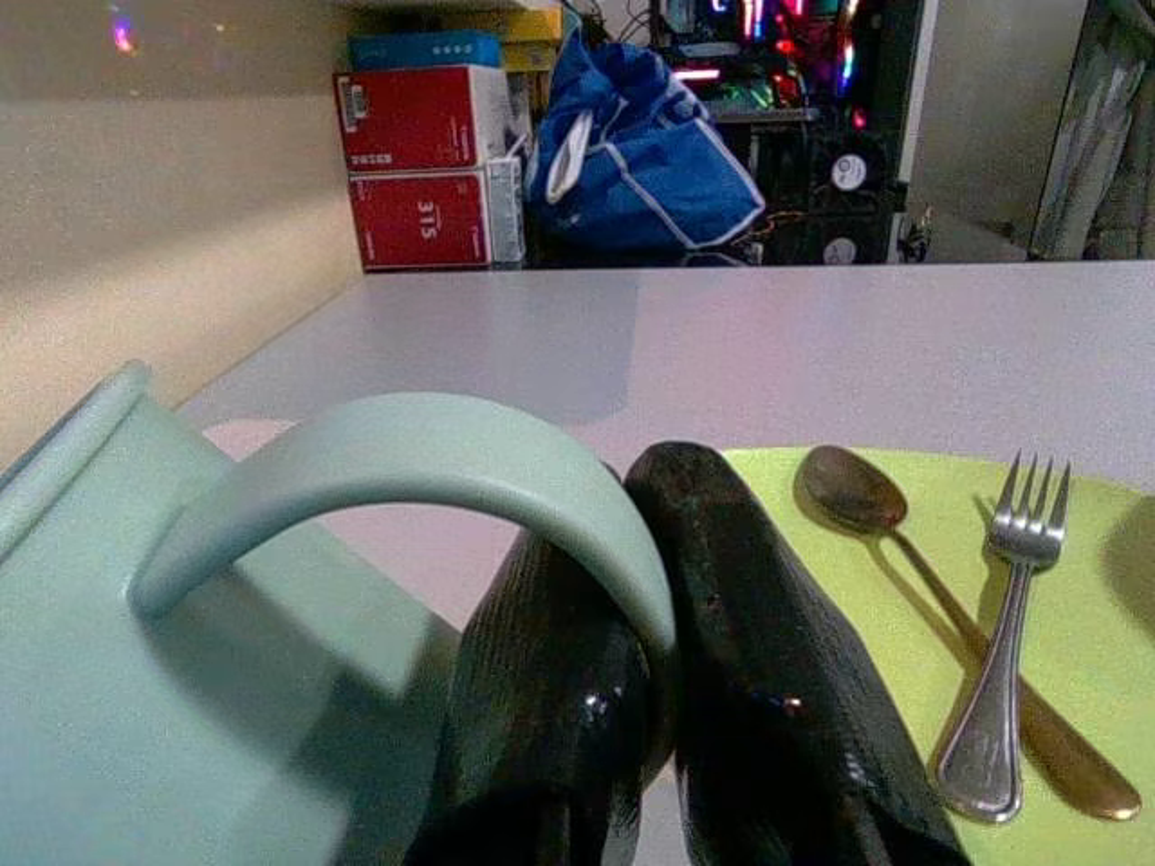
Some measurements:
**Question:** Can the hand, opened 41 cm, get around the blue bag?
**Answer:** Yes

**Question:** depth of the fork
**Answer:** Seen from the camera, the fork lies at a depth of 22.0 cm.

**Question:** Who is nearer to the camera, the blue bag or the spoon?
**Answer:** Looking at the blue bag and the spoon, the camera sits closer to the spoon.

